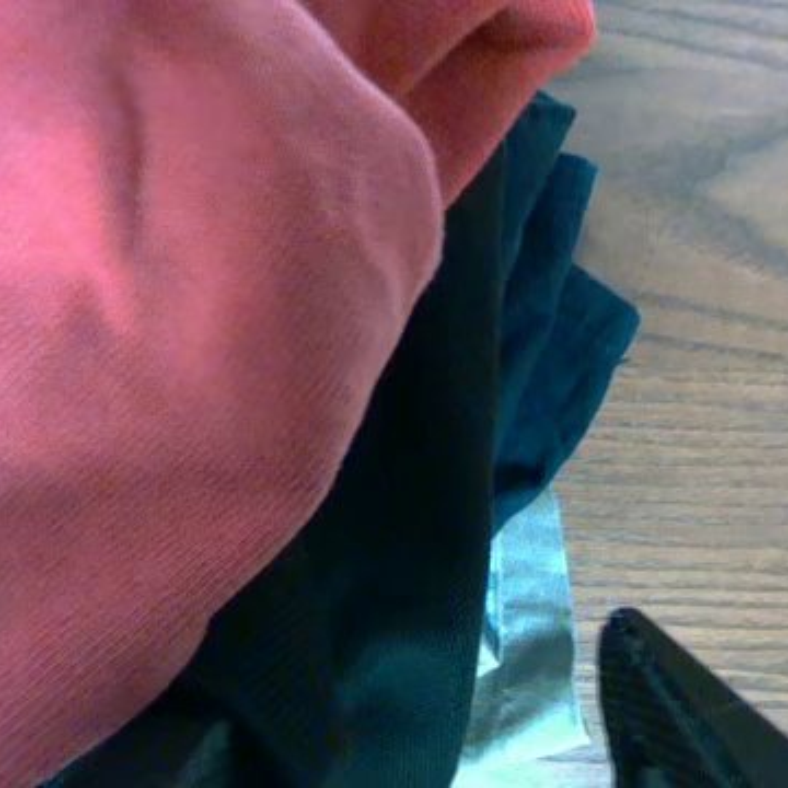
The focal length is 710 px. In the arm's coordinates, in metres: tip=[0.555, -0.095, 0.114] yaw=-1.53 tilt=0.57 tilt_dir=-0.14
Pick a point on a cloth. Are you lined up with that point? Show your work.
Cloth: at (95, 198)
Spot straight below the gripper: (428, 605)
Offset right in the picture: about -0.037 m
Offset up in the picture: about 0.048 m
Picture right, in the arm's axes = (cos(yaw), sin(yaw)) = (cos(-1.53), sin(-1.53)) = (0.041, -0.999)
Picture up, in the arm's axes = (-sin(yaw), cos(yaw)) = (0.999, 0.041)
Move = offset right * picture right + offset up * picture up = -0.037 * (0.041, -0.999) + 0.048 * (0.999, 0.041) = (0.046, 0.039) m
New position = tip + move = (0.555, -0.095) + (0.046, 0.039) = (0.601, -0.056) m
Distance to move = sqrt(0.046^2 + 0.039^2) = 0.060 m
Lined up (within 0.02 m)? 0.060 >= 0.02, so no
